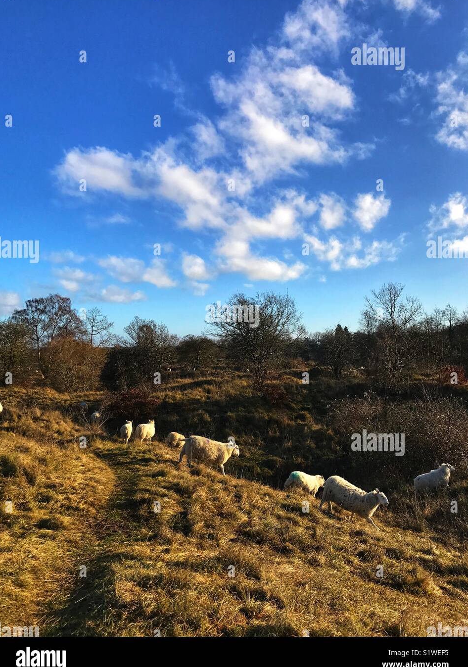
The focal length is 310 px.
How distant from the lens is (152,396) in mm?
23271

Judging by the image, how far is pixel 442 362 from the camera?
31140 millimetres

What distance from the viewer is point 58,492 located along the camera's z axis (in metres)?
7.08

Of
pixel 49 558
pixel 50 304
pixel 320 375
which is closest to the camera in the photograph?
pixel 49 558

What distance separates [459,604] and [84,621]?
5559 mm

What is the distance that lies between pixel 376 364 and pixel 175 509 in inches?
933

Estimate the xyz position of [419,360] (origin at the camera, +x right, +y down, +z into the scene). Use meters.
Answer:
(18.78, 2.81, 31.47)

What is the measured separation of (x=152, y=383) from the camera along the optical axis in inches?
1245

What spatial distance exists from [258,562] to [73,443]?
9706 millimetres

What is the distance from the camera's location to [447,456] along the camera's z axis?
13302 millimetres

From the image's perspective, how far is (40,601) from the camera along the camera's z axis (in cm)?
380

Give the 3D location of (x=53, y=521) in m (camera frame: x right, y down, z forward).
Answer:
(-3.48, 3.62, 5.88)

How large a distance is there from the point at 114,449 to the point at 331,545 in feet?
29.4

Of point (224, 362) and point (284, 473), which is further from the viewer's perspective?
point (224, 362)

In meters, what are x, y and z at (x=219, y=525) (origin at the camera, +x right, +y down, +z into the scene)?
(-0.31, 4.19, 6.66)

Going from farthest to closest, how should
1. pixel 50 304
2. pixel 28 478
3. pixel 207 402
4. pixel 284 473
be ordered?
1. pixel 50 304
2. pixel 207 402
3. pixel 284 473
4. pixel 28 478

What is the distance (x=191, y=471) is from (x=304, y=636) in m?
6.98

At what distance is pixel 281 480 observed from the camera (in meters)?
14.5

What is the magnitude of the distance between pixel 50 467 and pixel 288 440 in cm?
1294

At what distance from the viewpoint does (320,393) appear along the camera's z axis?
23.9m

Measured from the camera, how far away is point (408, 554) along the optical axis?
250 inches

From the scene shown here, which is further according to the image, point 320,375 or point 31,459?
point 320,375

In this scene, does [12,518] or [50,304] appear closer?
[12,518]
